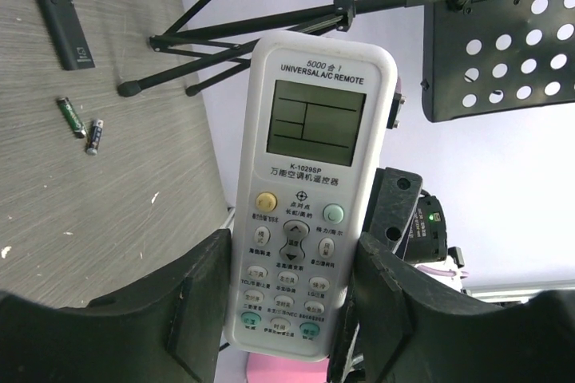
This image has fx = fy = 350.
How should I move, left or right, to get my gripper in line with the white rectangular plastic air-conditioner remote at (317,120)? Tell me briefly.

right

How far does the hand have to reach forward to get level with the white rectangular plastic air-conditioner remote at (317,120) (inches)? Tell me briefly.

Approx. 0.5 in.

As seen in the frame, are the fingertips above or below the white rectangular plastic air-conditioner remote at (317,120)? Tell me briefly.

The fingertips appear below the white rectangular plastic air-conditioner remote at (317,120) in the frame.

